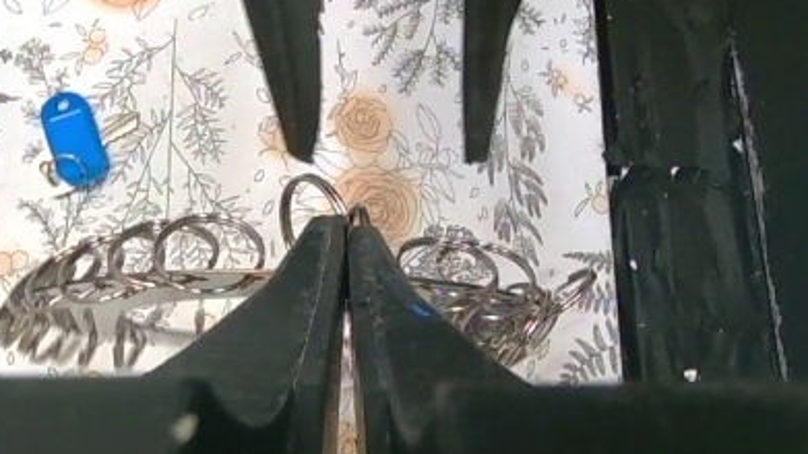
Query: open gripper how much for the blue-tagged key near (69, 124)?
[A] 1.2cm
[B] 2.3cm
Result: B
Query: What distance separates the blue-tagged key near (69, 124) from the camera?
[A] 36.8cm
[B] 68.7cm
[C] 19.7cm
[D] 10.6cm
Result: A
